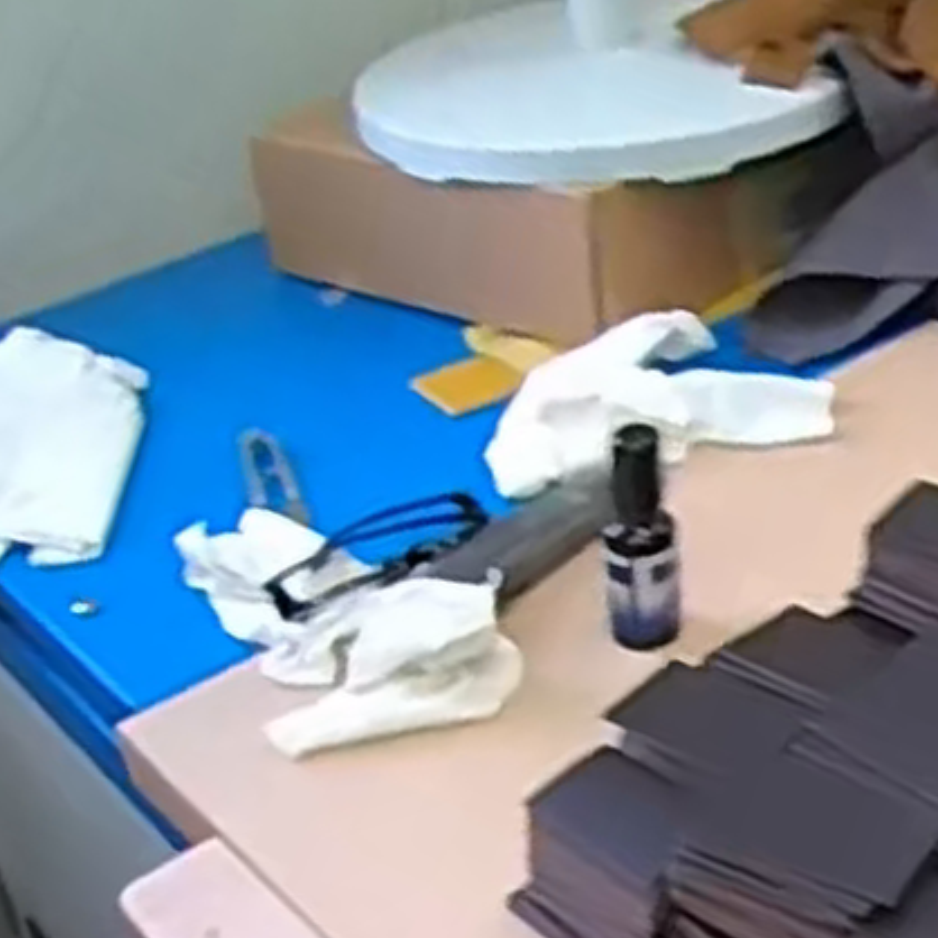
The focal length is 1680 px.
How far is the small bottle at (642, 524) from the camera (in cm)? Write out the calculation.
Endpoints: (631, 423), (647, 653)
Real size ≈ 8.6 cm
Apparent size = √((647 - 631)² + (653 - 423)²) = 231 px
Depth = focal length · real size / apparent size = 1680 · 8.6 / 231 = 62.5 cm
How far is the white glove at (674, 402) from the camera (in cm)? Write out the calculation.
Endpoints: (484, 455), (833, 384)
Real size ≈ 16.7 cm
Apparent size = √((833 - 484)² + (455 - 384)²) = 356 px
Depth = focal length · real size / apparent size = 1680 · 16.7 / 356 = 78.8 cm
